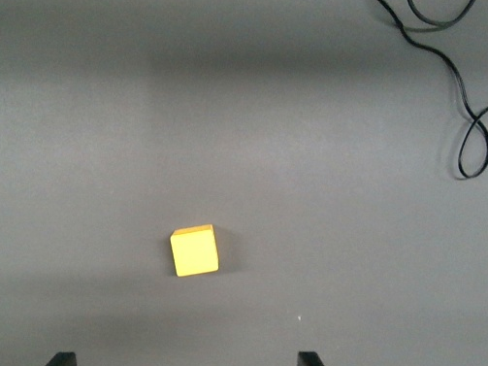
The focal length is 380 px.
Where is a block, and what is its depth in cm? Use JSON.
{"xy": [194, 246], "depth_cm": 44.4}
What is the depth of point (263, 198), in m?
0.482
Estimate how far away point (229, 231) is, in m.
0.490
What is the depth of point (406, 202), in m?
0.477
